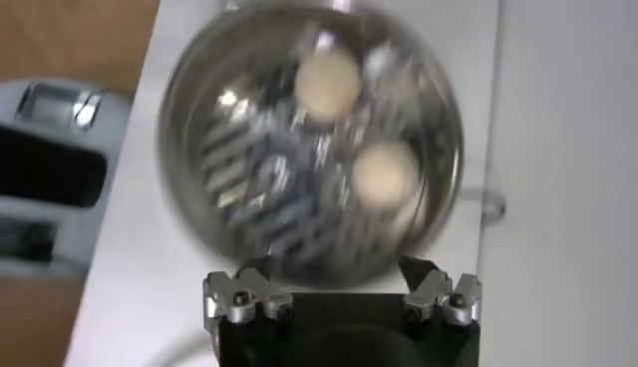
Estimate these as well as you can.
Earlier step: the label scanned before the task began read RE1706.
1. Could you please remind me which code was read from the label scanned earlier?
The label scanned earlier read RE1706.
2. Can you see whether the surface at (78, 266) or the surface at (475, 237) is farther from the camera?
surface at (78, 266)
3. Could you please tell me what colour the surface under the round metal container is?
White or light grey
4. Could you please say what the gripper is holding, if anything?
The gripper doesn't appear to be holding anything.
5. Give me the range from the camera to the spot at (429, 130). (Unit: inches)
14.0
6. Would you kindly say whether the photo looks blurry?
Yes, it does
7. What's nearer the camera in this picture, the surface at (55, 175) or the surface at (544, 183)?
surface at (544, 183)
